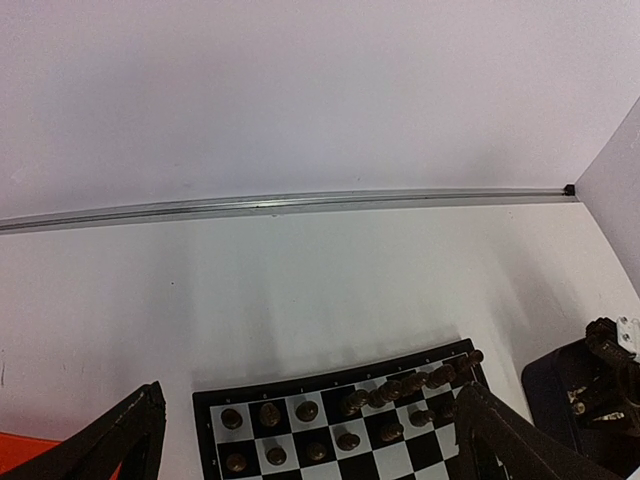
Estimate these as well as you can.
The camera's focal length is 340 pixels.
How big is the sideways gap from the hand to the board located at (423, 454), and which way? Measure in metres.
Right 0.100 metres.
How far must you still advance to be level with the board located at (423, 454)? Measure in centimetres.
7.9 centimetres.
